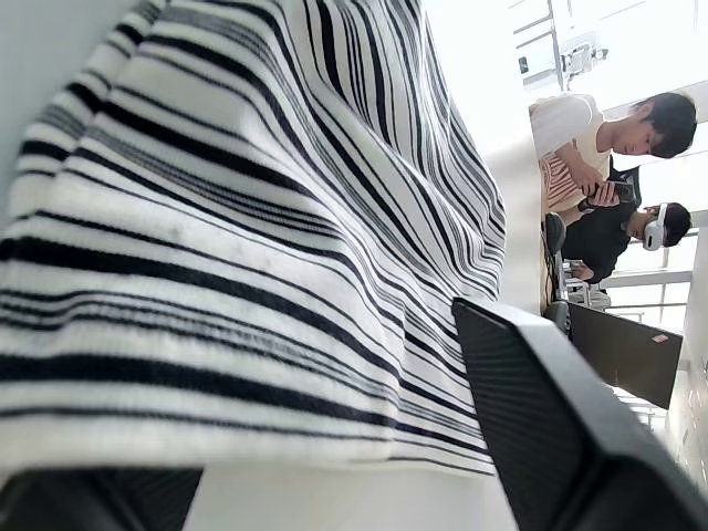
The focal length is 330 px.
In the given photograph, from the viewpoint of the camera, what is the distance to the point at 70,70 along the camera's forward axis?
0.237ft

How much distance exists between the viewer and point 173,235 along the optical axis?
0.075 meters

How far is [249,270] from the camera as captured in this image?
0.082 metres

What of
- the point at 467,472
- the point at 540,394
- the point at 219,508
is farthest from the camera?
the point at 467,472

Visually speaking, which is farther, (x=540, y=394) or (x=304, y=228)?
(x=304, y=228)

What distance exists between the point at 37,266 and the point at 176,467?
0.048m

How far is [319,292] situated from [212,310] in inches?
1.14

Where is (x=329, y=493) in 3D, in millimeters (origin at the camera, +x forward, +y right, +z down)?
(113, -7, 70)

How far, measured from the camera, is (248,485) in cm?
9.2

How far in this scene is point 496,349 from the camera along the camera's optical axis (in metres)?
0.073

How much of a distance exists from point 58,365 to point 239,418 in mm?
38

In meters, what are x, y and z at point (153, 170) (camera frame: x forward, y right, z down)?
(0.078, -0.046, -0.027)

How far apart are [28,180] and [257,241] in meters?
0.045

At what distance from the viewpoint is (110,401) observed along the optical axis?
0.065 meters

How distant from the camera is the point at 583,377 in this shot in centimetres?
5.8

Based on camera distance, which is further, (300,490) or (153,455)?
(300,490)

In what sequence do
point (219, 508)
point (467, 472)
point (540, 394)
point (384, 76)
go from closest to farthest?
1. point (540, 394)
2. point (219, 508)
3. point (384, 76)
4. point (467, 472)

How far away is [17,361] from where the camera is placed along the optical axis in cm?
6.1

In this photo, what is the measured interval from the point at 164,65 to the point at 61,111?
2.5 centimetres

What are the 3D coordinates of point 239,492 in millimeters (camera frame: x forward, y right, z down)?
(90, -30, 55)

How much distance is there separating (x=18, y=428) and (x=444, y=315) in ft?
0.567

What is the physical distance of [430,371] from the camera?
0.558ft

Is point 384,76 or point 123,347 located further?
point 384,76
